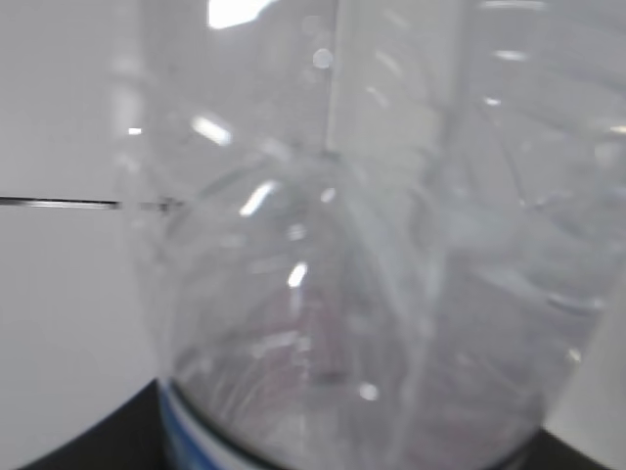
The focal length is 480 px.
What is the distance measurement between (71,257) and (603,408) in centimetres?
40.7

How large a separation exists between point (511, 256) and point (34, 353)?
0.39 m

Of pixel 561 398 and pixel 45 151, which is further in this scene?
pixel 45 151

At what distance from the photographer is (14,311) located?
412 millimetres

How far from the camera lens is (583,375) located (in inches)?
11.02

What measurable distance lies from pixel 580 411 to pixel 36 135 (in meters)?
0.45

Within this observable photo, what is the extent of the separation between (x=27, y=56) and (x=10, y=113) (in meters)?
0.05

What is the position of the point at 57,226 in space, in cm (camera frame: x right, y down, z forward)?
(-22.4, 0.5, 41.9)

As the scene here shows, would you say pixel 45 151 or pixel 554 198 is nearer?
pixel 554 198

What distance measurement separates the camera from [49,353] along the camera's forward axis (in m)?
0.42

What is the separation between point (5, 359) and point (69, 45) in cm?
27.6

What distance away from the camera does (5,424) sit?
16.10 inches

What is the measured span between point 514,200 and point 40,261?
385 millimetres

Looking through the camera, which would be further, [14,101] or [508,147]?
[14,101]

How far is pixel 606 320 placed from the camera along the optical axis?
0.27 metres

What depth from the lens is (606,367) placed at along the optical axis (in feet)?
0.86

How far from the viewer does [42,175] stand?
0.42m

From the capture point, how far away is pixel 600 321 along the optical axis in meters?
0.27

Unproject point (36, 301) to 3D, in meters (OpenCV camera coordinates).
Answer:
(-0.241, 0.069, 0.417)

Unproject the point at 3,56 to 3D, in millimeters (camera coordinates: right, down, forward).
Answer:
(-264, -140, 409)

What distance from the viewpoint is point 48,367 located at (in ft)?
1.37
